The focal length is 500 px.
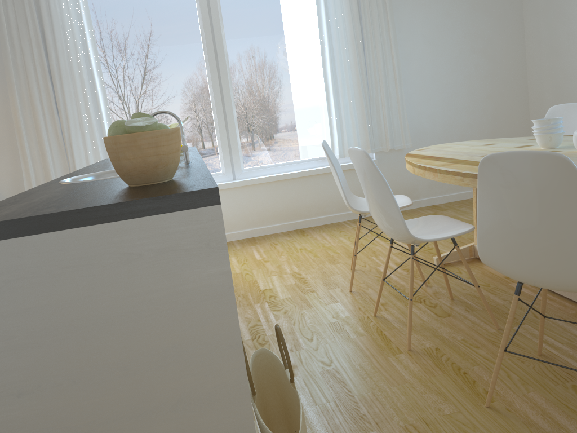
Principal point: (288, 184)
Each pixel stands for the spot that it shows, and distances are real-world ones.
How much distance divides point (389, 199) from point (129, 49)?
3100 mm

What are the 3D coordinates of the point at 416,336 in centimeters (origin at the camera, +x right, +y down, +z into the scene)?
(59, 70, 231)

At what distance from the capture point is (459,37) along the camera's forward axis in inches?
191

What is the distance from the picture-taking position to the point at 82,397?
1097 mm

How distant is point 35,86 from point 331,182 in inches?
105

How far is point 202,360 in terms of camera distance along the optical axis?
3.75ft

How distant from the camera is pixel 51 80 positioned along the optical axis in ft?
13.5

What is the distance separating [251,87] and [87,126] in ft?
4.79

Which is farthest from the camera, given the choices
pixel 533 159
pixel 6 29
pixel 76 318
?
pixel 6 29

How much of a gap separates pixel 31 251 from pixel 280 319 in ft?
6.00

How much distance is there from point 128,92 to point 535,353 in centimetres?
367

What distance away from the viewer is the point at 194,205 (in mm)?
1100

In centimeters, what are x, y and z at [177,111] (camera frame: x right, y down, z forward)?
(-100, -66, 447)

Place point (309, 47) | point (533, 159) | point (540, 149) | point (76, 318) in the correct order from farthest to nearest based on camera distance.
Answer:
point (309, 47)
point (540, 149)
point (533, 159)
point (76, 318)

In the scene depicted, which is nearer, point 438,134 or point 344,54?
point 344,54

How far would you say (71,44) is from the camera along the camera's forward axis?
4.07 meters

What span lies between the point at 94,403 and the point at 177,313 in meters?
0.27

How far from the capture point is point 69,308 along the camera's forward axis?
1.07 meters

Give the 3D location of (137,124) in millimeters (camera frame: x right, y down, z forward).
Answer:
(-387, -154, 1280)

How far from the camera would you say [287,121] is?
15.4 feet

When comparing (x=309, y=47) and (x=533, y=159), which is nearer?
(x=533, y=159)

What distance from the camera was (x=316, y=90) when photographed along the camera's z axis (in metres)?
4.71

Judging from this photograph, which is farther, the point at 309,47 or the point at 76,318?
the point at 309,47
